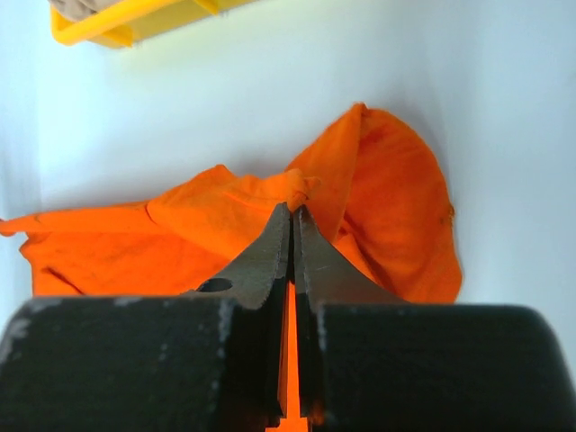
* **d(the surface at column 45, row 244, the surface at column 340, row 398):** 55.5 centimetres
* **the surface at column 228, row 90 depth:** 34.4 centimetres
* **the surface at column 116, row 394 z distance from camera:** 3.4 centimetres
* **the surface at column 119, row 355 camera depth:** 3.5 centimetres
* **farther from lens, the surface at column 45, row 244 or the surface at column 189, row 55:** the surface at column 45, row 244
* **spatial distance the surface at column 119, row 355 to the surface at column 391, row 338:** 2.9 centimetres
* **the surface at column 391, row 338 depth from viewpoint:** 3.6 centimetres
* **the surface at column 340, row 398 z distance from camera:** 3.4 centimetres
